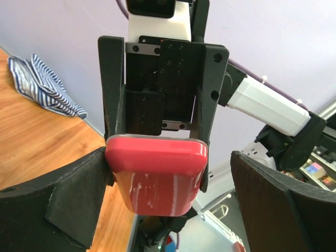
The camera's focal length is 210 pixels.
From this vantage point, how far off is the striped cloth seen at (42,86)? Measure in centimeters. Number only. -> 52.0
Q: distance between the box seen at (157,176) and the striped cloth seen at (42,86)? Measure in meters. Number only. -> 0.527
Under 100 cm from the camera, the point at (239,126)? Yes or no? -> yes
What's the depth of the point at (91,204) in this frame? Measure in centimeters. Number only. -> 11.4
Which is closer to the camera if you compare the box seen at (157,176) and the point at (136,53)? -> box seen at (157,176)
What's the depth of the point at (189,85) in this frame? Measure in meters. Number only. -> 0.201
